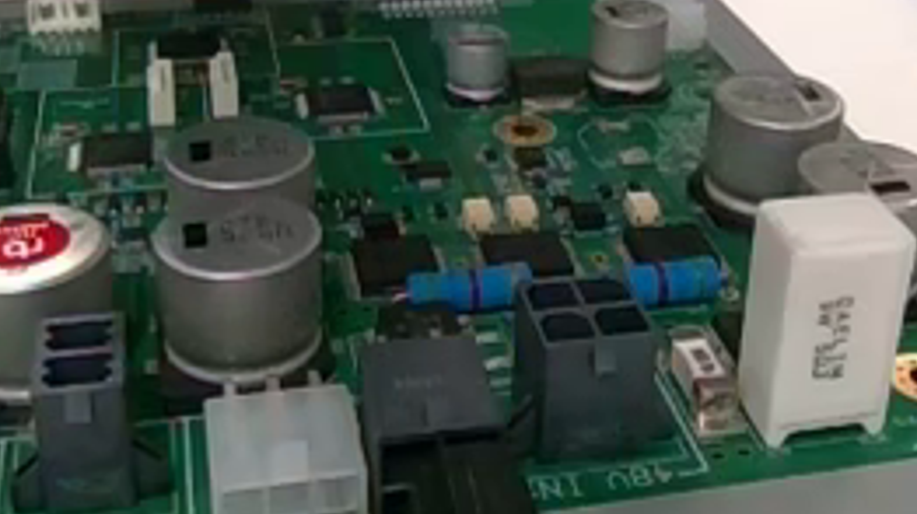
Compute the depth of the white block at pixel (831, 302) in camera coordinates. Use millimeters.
139 millimeters.
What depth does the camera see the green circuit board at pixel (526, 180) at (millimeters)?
197 millimeters.
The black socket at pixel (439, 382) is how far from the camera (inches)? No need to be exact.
5 inches.
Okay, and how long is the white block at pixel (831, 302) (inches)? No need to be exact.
1 inch.
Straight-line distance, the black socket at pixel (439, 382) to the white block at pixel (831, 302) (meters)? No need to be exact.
0.04 meters.
